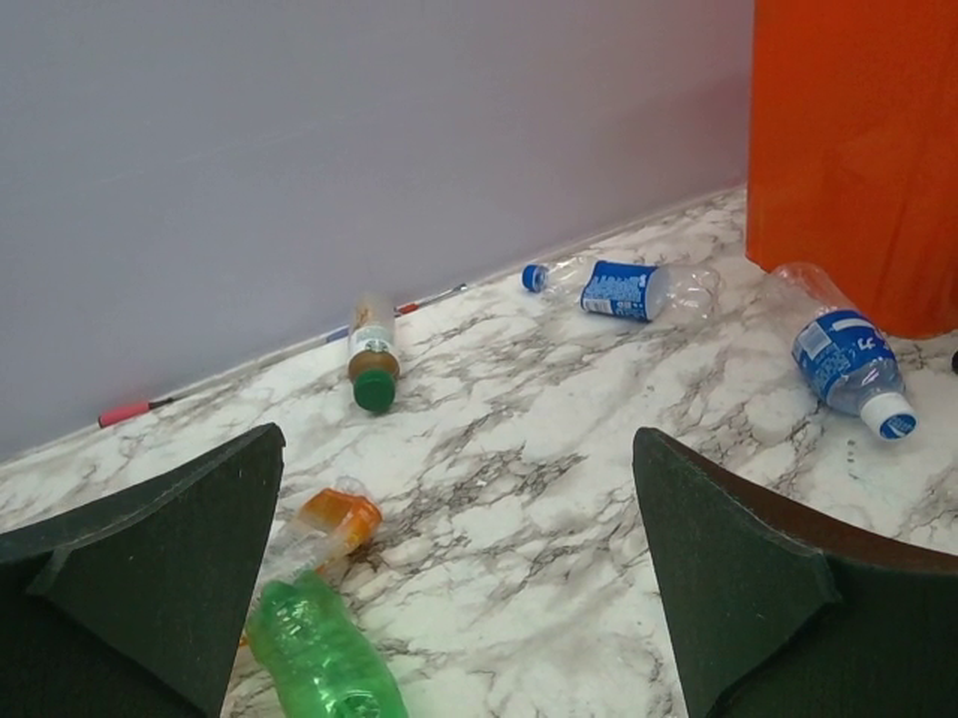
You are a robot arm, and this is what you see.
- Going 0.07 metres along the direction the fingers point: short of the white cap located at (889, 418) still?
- Yes.
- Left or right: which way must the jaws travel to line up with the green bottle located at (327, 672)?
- Pretty sure it's left.
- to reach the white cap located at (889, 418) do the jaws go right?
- Yes.
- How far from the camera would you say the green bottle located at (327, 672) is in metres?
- About 0.332 metres from the camera.
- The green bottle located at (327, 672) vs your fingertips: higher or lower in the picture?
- In the picture, the green bottle located at (327, 672) appears lower than the fingertips.
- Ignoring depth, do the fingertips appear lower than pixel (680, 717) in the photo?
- No.
